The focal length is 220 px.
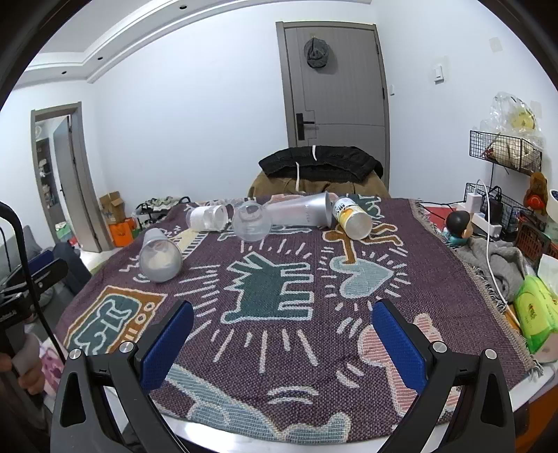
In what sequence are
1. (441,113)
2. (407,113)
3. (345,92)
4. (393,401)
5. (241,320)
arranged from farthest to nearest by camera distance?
1. (345,92)
2. (407,113)
3. (441,113)
4. (241,320)
5. (393,401)

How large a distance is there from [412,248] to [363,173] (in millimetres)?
395

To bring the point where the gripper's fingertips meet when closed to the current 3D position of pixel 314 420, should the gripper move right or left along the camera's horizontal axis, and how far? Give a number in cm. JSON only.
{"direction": "right", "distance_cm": 2.9}

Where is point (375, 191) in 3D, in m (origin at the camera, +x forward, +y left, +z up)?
(0.693, -0.328, 0.169)

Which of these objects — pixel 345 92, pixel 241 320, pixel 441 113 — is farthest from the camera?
pixel 345 92

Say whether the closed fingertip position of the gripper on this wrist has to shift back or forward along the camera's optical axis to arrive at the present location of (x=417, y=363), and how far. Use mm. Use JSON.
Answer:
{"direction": "back", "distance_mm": 70}

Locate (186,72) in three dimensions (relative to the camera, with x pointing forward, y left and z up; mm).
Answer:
(1411, 906, 1577)

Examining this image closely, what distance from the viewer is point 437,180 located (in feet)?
3.139

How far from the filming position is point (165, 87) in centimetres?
148.0

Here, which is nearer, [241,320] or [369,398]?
[369,398]

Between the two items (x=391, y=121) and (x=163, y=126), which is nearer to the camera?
(x=391, y=121)

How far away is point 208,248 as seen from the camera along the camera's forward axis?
47.3 cm

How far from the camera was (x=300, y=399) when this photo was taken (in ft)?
0.566

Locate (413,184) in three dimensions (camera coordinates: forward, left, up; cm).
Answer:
(127.8, -92.3, 38.9)

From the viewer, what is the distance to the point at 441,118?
0.768 m

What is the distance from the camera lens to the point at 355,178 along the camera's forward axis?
719mm

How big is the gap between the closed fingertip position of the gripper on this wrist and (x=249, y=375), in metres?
0.142

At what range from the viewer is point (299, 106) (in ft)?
5.064

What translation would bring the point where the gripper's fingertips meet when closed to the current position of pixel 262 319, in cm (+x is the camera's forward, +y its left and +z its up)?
(15.1, 2.9, -7.2)

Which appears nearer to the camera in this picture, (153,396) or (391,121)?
(153,396)

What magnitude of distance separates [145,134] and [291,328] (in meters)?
2.390

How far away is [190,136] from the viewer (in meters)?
1.732

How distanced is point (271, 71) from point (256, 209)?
5.431 ft

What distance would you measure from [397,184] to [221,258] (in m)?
1.657

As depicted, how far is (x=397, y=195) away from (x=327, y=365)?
5.660ft

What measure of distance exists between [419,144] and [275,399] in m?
1.503

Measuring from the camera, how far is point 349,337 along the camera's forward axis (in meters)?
0.234
